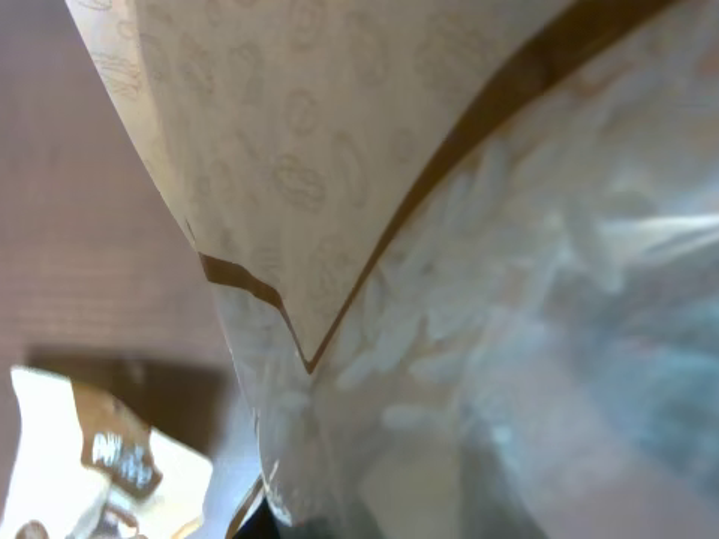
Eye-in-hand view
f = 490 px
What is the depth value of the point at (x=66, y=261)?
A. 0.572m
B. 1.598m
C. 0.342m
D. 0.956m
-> C.
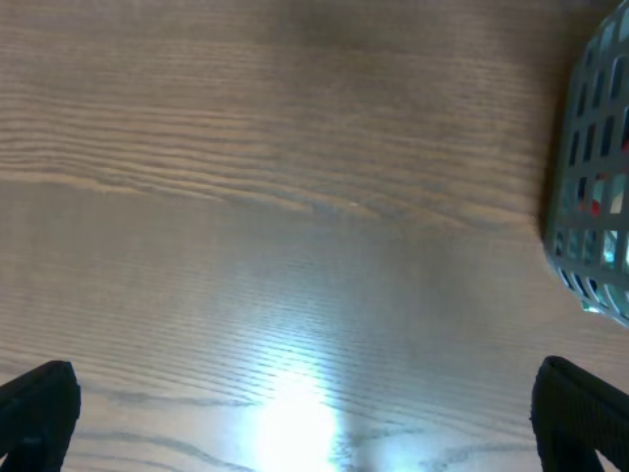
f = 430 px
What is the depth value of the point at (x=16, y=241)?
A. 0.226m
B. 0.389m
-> B.
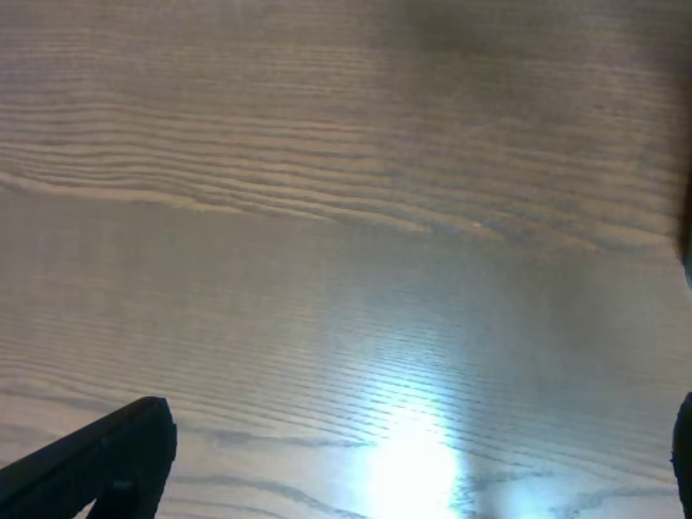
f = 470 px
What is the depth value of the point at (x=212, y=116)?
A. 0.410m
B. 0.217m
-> A.
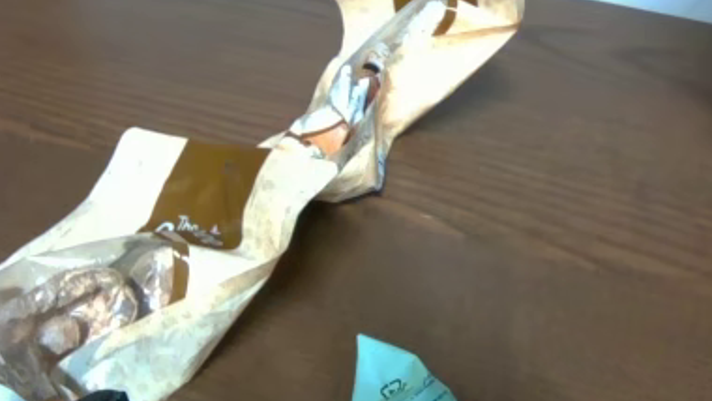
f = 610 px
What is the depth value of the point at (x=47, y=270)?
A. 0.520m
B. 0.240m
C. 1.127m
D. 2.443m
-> B.
